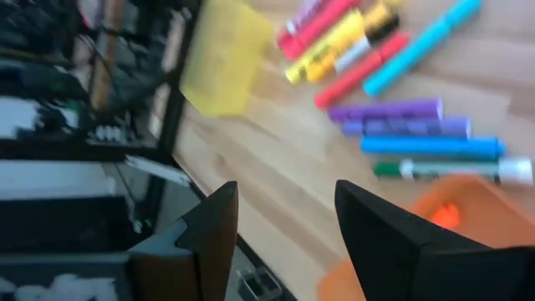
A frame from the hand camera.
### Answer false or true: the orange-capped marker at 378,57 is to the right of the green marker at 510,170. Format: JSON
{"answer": "false"}

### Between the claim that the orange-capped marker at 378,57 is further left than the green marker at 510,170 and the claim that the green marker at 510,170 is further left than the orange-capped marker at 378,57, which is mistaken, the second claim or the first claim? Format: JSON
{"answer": "the second claim"}

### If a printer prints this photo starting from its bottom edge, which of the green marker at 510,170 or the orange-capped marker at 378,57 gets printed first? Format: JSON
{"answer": "the green marker"}

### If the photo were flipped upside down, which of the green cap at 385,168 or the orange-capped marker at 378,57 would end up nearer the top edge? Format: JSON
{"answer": "the green cap"}

